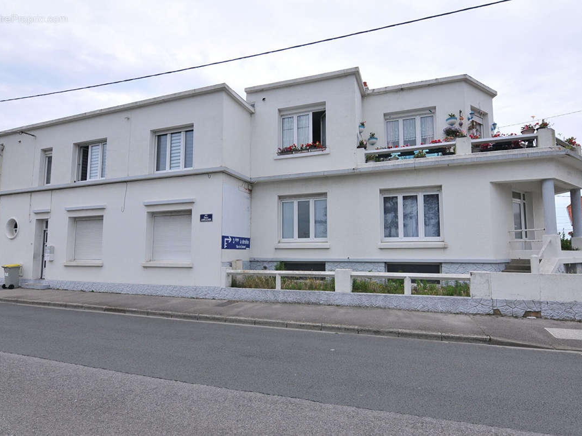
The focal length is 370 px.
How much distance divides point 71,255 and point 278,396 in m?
13.2

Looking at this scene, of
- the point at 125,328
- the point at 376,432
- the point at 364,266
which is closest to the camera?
the point at 376,432

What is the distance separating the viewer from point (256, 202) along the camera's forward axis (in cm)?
1379

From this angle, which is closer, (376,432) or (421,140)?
(376,432)

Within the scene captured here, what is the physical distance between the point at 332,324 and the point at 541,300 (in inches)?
197

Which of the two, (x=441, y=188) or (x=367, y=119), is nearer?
(x=441, y=188)

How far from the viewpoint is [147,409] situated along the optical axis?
13.0 feet

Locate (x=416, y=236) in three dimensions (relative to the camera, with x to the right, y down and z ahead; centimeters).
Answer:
(414, 59, 1198)

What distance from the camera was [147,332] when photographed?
7.71 meters

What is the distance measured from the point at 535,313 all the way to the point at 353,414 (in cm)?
693

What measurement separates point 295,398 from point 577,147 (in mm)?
12572

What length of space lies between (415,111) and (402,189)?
11.4 ft

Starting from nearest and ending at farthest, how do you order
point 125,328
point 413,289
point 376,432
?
point 376,432 < point 125,328 < point 413,289

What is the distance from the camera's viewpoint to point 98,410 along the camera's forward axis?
13.0ft

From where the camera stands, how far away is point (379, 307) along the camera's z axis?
9.64 metres

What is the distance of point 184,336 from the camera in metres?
7.35

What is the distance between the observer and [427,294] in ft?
32.0

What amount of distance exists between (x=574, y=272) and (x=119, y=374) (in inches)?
500

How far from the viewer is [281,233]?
44.4 feet

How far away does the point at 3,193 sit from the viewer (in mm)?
16196

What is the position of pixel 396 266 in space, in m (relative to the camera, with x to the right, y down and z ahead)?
(3.45, 1.58, 11.97)

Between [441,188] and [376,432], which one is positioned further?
[441,188]

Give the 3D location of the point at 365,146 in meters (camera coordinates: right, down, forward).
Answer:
(2.65, -2.53, 12.99)
